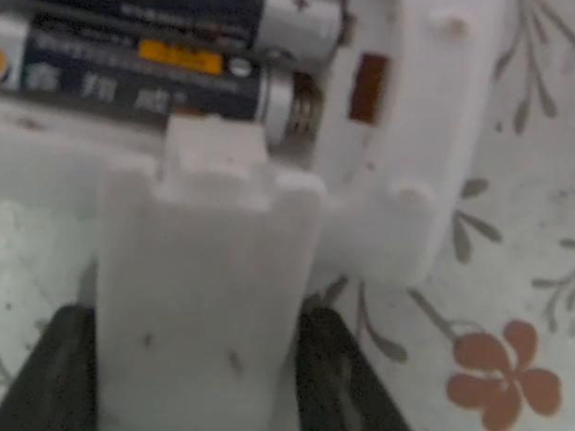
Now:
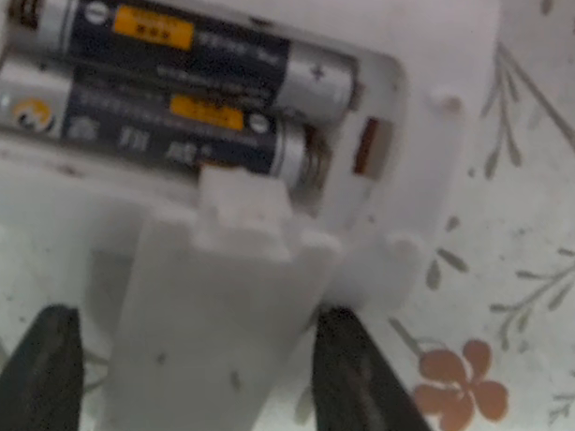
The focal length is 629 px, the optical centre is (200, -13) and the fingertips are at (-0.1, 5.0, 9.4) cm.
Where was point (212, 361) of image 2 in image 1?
[203, 340]
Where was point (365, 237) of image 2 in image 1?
[365, 188]
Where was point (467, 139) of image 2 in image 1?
[477, 70]
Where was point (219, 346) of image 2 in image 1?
[208, 321]
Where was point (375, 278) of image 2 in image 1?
[381, 236]
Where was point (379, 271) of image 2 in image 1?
[385, 227]
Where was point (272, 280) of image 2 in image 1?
[251, 236]
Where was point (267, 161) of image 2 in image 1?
[249, 108]
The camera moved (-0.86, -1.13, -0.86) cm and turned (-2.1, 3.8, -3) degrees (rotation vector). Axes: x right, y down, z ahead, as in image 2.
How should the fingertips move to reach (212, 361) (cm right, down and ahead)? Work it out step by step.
Same point in image 1: (203, 340)
Lens distortion: small
Corrected for the turn = (203, 340) rotated by (2.1, -3.8, 3) degrees = (144, 310)
Parallax in x = 144 − 212 = -68 px
Pixels from centre = 144 − 200 = -56 px
Depth = (focal length × move right − pixels from centre × move ahead) / parallax = (629 × (-0.86) − (-56) × (-0.86)) / (-68) = (-540.94 − 48.16) / (-68) = -589.1 / (-68) = 8.7 cm
Right of the camera ≈ 0.2 cm
Down from the camera ≈ 4.8 cm
From the fingertips = (right, down, depth) − fingertips = (0.2, 4.8, 8.7) − (-0.1, 5.0, 9.4) = (0.3, -0.2, -0.7) cm
Between the fingers? yes
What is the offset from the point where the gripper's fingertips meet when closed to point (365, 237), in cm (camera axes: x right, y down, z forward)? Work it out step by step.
Same point in image 1: (365, 188)
Lens distortion: small
Corrected for the turn = (365, 188) rotated by (2.1, -3.8, 3) degrees = (310, 167)
Parallax in y = 167 − 237 = -70 px
Pixels from centre = 167 − (-13) = 180 px
Depth = (focal length × move down − pixels from centre × move ahead) / parallax = (629 × (-1.13) − 180 × (-0.86)) / (-70) = (-710.77 − (-154.8)) / (-70) = -555.97 / (-70) = 7.9 cm
Right of the camera ≈ 2.1 cm
Down from the camera ≈ 3.0 cm
From the fingertips = (right, down, depth) − fingertips = (2.1, 3.0, 7.9) − (-0.1, 5.0, 9.4) = (2.2, -2.0, -1.5) cm
Between the fingers? no
